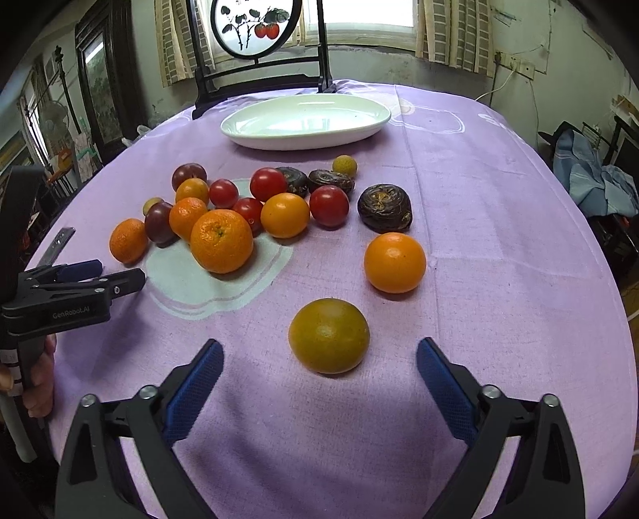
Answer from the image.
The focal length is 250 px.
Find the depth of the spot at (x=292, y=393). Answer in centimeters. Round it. around 12 centimeters
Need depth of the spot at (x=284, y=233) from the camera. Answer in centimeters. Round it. around 18 centimeters
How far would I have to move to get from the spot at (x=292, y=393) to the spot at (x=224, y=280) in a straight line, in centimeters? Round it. around 9 centimeters
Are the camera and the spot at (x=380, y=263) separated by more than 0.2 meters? no
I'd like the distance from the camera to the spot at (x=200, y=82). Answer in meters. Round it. around 0.46 meters
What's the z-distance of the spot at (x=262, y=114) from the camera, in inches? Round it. around 15 inches
